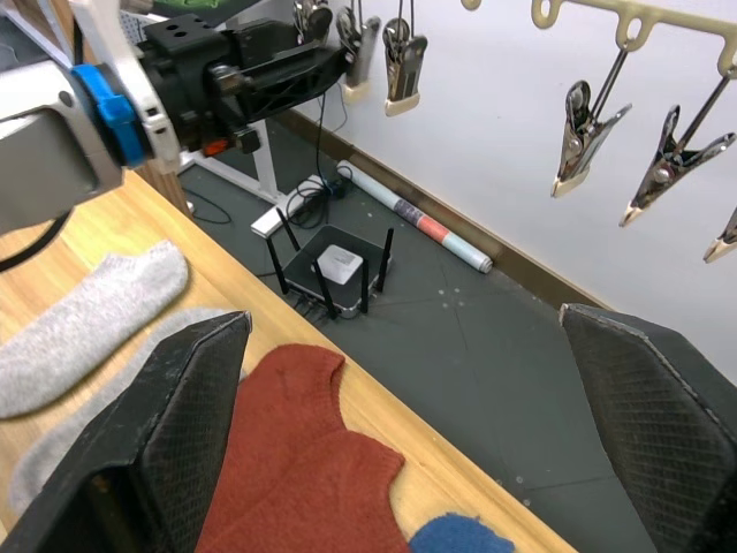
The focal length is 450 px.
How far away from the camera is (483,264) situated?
124.6cm

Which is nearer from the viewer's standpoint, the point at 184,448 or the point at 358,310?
the point at 184,448

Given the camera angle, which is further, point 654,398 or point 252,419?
point 252,419

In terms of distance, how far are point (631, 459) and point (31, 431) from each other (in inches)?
15.00

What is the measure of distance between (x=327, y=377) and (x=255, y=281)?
0.401ft

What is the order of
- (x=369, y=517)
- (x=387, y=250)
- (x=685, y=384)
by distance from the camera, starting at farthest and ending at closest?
1. (x=387, y=250)
2. (x=369, y=517)
3. (x=685, y=384)

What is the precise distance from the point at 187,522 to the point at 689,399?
2.98 inches

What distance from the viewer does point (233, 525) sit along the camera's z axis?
0.276 m

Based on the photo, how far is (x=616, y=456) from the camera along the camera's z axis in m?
0.082

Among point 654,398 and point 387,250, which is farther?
point 387,250

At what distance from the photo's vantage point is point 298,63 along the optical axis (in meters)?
0.231

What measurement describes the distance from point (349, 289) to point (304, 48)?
0.994 m

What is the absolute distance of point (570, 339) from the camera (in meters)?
0.103

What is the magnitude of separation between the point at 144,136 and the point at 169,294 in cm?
20.4

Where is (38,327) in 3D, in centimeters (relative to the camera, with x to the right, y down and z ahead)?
(-26.6, 4.3, 36.4)

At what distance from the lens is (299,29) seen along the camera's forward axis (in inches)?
9.61

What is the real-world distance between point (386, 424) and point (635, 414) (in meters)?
0.272

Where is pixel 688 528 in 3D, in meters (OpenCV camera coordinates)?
(0.045, 0.036, 0.064)

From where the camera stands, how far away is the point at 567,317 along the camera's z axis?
0.342 feet

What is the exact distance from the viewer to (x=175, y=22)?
0.222 meters

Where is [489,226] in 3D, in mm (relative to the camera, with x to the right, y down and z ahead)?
(328, -129, 1234)

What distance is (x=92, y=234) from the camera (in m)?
0.444

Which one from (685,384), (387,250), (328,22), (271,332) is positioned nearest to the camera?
(685,384)
